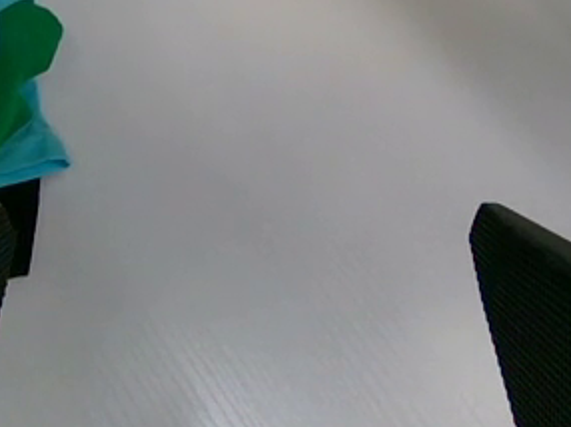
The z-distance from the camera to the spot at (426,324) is 38cm.
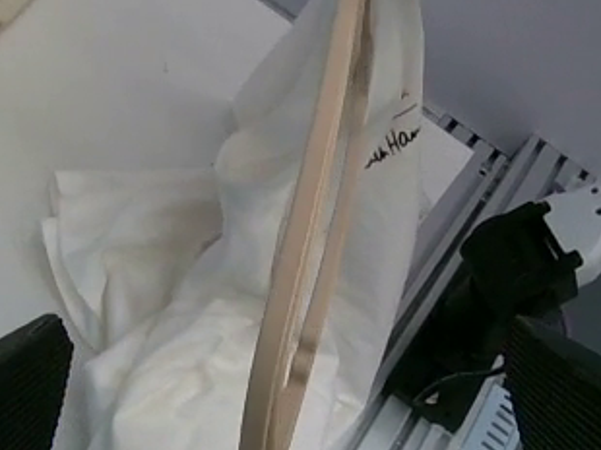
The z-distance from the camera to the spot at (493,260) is 57cm.
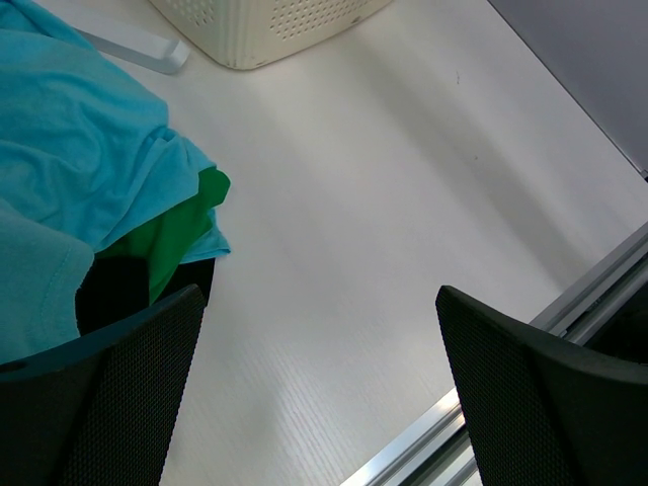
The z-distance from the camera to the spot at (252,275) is 36cm.
